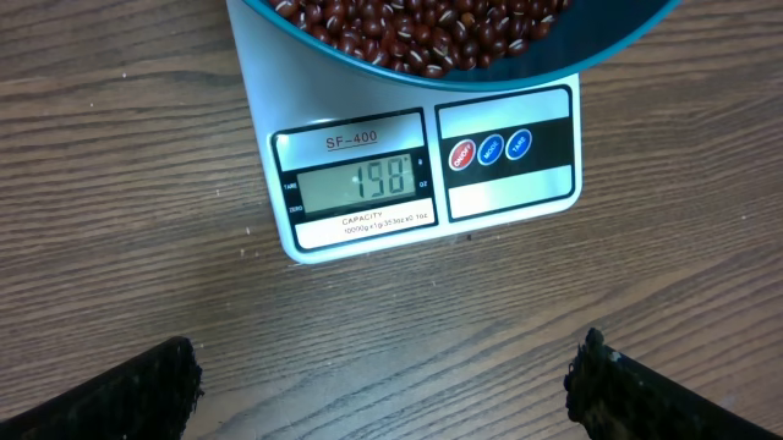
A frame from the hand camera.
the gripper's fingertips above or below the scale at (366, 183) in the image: below
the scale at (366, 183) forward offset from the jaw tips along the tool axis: 10cm
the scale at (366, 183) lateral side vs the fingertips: left
